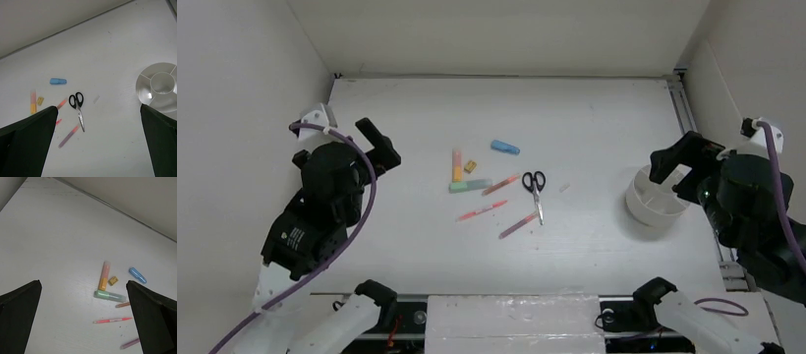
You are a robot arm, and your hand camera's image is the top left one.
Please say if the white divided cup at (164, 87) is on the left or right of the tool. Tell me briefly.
right
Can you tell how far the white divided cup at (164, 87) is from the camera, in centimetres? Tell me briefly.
It's about 39.9 centimetres away.
